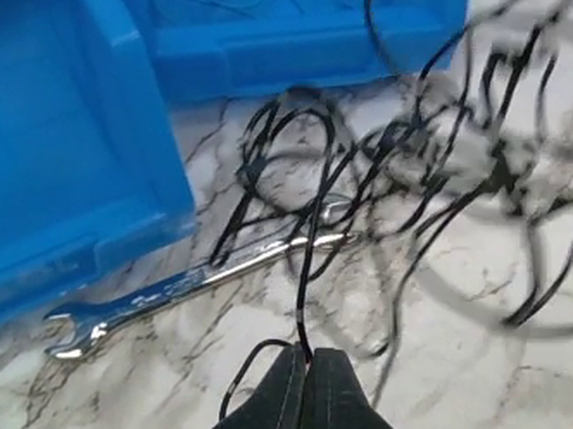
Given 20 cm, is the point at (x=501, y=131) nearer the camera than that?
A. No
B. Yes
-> A
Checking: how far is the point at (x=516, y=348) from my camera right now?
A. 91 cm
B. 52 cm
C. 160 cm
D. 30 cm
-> D
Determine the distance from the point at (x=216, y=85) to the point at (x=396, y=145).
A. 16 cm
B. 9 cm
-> B
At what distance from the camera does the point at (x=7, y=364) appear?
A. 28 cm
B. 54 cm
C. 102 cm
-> A
